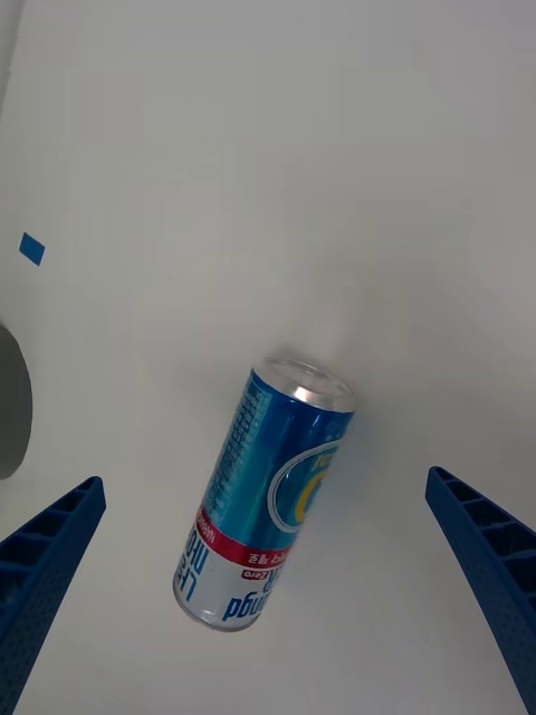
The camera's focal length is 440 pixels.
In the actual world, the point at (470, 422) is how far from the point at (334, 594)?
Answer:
Around 11.6 cm
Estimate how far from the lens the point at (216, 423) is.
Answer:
Around 27.1 cm
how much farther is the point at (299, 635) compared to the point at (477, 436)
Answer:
Around 5.0 cm
